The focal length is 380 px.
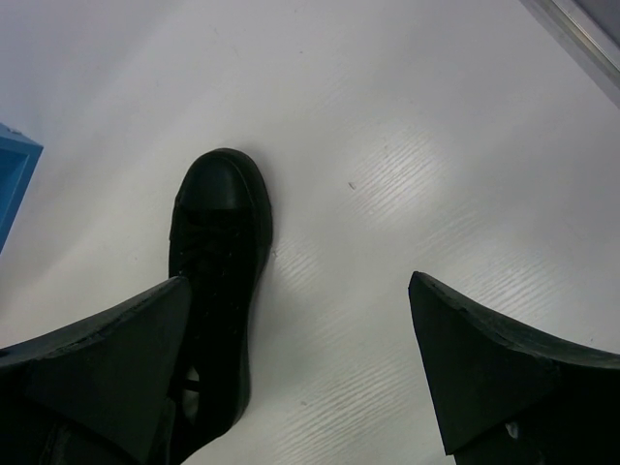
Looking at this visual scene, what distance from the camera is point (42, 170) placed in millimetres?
398

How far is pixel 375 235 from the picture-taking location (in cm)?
32.4

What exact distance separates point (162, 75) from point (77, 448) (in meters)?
0.364

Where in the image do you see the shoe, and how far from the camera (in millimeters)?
[223,242], 311 millimeters

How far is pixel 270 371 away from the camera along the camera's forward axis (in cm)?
34.3

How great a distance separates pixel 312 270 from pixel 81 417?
0.261m

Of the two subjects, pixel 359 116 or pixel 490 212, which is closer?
pixel 490 212

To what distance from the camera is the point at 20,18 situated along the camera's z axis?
40.2 cm

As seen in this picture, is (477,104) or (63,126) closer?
(477,104)

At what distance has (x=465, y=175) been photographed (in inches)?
12.19

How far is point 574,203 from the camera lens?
0.960ft

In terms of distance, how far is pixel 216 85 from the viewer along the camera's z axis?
35.6cm

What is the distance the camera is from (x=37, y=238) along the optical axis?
15.71 inches

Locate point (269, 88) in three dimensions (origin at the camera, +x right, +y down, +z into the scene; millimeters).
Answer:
(-38, -132, 345)

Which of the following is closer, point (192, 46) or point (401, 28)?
point (401, 28)

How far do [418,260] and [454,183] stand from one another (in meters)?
0.069

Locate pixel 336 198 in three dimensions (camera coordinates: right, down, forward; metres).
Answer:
(0.021, -0.032, 0.332)
